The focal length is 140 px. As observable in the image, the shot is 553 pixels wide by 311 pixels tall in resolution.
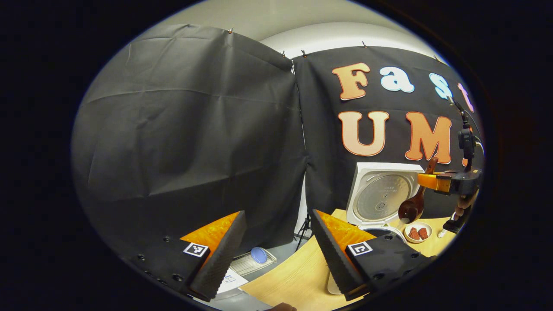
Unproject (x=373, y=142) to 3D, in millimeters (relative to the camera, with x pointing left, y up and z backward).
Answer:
(-584, 88, -669)

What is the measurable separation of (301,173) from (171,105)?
3.123ft

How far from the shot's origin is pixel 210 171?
0.467 meters

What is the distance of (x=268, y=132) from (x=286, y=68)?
2.271 ft

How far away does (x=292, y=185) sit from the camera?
0.957 meters

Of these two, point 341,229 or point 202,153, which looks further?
point 202,153

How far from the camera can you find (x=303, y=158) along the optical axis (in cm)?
104.2

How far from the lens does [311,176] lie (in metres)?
1.045

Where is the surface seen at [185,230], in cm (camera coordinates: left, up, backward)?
(35.0, -33.1, -37.4)

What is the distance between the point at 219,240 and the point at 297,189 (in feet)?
3.282

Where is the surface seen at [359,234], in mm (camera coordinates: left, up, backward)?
(-70, -74, -81)

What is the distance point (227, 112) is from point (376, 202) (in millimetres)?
659

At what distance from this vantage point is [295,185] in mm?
990

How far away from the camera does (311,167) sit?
3.429ft

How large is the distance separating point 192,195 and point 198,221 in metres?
0.137

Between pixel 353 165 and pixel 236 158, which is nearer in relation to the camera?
pixel 236 158

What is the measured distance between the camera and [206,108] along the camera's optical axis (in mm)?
441

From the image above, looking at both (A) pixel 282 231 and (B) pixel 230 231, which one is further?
(A) pixel 282 231

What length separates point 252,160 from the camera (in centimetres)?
64.1

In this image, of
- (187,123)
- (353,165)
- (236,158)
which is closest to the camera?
(187,123)

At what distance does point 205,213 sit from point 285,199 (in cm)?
58.5

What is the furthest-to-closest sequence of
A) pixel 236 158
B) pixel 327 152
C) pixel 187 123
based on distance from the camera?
pixel 327 152
pixel 236 158
pixel 187 123

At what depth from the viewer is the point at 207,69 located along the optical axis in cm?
40.9
